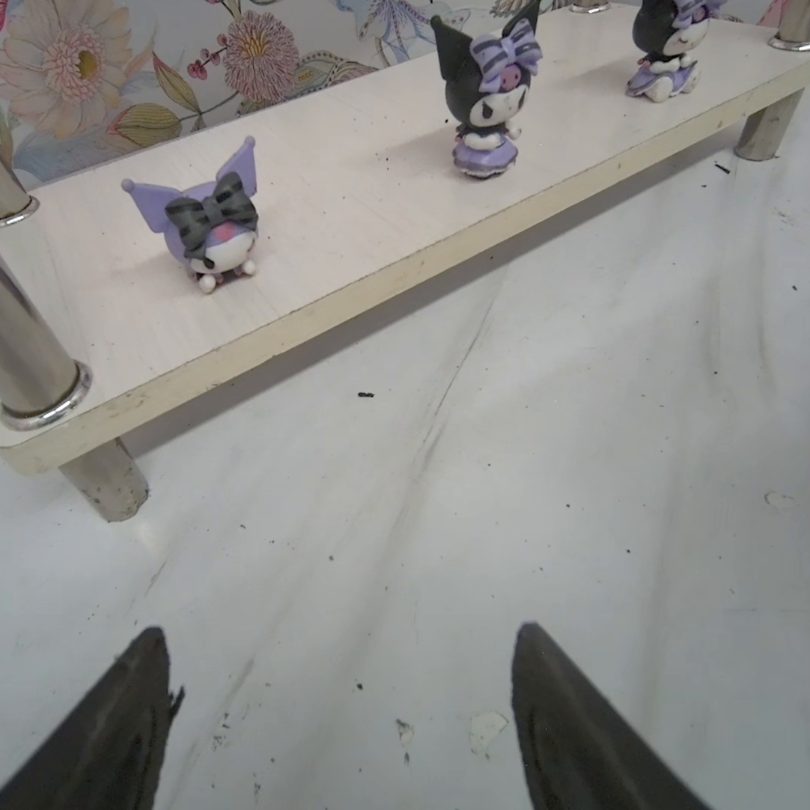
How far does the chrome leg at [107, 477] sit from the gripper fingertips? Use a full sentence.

The distance separating the chrome leg at [107, 477] from the fingertips is 14.2 cm.

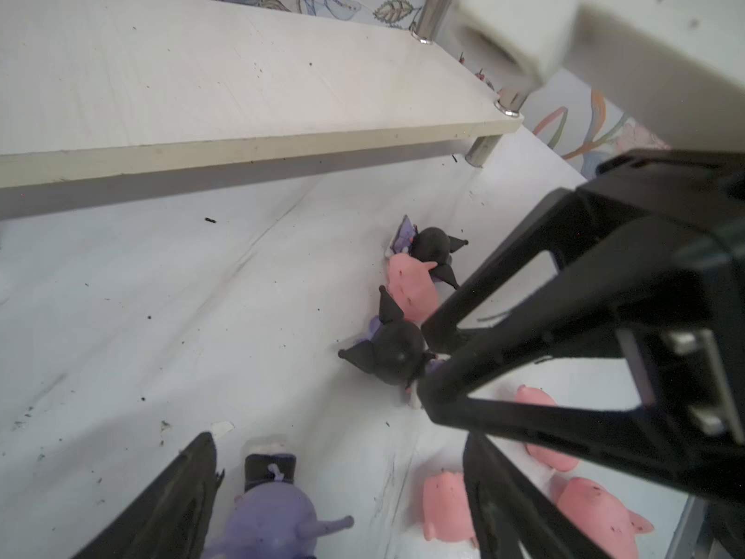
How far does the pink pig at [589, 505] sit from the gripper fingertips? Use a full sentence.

The distance separating the pink pig at [589, 505] from the fingertips is 16.5 cm.

